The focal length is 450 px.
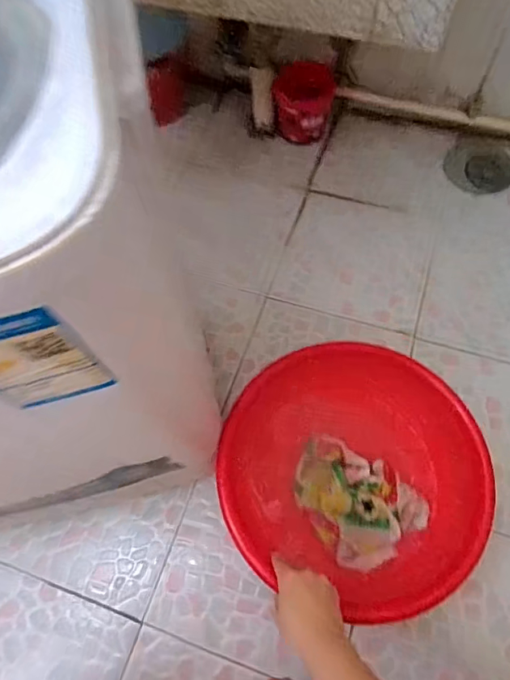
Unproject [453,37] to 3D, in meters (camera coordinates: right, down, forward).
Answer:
(0.399, -0.608, 0.904)

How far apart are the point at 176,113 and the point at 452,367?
83.5cm

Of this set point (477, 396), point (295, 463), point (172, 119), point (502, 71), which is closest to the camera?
point (295, 463)

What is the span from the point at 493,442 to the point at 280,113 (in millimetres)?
817

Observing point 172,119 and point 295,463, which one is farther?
point 172,119

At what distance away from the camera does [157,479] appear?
0.75 m

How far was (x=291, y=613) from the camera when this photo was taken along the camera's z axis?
0.49 m

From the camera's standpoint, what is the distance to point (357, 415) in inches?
29.35

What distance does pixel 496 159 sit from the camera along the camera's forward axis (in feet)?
3.29

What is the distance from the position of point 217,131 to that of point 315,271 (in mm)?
444

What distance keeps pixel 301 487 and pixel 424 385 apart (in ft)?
0.82

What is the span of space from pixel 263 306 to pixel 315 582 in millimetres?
512

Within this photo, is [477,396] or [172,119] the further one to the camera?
[172,119]

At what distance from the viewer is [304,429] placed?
742 millimetres

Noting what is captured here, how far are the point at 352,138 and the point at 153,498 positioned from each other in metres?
0.88

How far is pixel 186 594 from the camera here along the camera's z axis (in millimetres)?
682

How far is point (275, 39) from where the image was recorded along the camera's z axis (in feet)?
3.12

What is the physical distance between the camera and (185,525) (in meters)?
0.72

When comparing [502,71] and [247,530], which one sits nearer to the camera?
[247,530]

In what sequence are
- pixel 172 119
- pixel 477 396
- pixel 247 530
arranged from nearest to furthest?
1. pixel 247 530
2. pixel 477 396
3. pixel 172 119

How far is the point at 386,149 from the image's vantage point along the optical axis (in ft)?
3.35

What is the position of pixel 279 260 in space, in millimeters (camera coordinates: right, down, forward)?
(50, -166, 935)

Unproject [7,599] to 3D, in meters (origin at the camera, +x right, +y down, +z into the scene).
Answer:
(-0.376, 0.394, 0.684)
